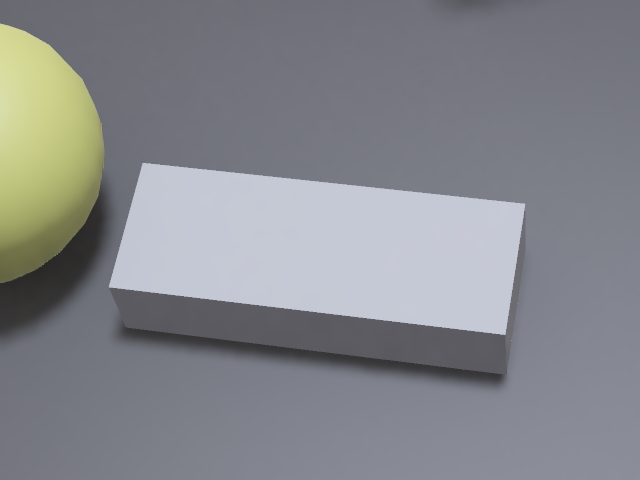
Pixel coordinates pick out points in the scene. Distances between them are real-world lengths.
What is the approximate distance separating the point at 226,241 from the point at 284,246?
0.053 feet

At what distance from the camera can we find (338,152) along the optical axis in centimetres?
53.5

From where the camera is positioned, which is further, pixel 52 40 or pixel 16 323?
pixel 52 40

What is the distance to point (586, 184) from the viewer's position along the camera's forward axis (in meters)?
0.52

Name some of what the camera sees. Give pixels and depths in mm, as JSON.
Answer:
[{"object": "block", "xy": [322, 267], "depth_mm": 489}]

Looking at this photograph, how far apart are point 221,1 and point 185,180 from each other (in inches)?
3.31

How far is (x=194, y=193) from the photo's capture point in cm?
50.5

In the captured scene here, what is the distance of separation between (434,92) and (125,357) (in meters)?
0.12

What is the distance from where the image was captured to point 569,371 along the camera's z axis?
49.3 centimetres

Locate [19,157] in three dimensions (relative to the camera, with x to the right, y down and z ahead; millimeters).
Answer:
(-79, -22, 475)

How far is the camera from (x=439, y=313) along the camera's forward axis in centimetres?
47.8

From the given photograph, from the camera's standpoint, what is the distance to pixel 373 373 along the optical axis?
1.635 feet

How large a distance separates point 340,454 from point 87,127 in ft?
0.37

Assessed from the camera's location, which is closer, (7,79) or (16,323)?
(7,79)

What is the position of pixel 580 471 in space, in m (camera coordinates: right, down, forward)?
(0.069, 0.061, 0.478)

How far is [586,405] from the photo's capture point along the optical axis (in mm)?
487

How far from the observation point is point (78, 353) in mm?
511

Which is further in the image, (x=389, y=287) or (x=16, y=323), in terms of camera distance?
(x=16, y=323)
